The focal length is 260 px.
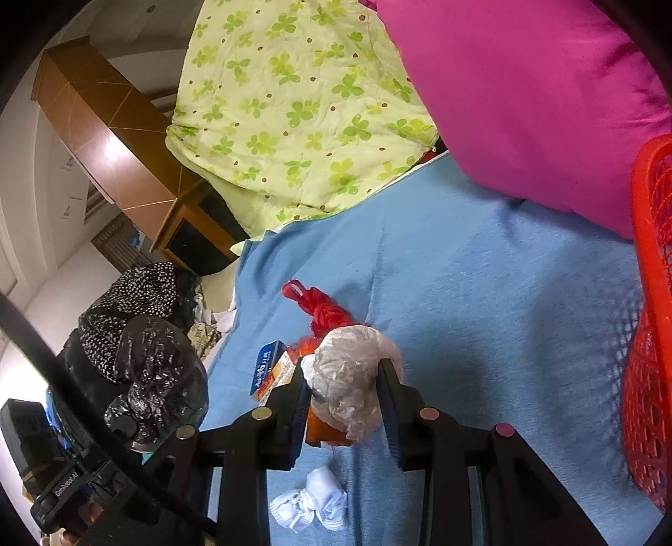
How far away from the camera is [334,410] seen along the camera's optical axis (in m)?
0.11

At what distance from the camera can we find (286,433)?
0.07m

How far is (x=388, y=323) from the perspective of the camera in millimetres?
293

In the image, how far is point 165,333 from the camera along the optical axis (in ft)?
0.58

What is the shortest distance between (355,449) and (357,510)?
0.205 feet

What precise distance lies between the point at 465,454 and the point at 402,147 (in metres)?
0.78

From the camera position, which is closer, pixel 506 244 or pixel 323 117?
pixel 506 244

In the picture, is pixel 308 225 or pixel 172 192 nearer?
pixel 308 225

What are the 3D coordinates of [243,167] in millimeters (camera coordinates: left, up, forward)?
(368, 491, 849)

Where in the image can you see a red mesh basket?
(651, 328)

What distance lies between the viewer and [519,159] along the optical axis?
0.18 m

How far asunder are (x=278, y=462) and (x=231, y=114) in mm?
1122

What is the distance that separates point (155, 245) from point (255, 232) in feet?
1.87

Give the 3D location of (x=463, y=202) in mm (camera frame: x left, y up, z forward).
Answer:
(-192, 146, 350)

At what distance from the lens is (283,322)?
1.614 feet

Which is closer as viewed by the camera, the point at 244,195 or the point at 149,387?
the point at 149,387

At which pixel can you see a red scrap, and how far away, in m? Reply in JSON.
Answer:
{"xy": [323, 311], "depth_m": 0.341}

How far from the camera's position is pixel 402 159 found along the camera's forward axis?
666mm

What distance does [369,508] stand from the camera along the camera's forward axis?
0.16m
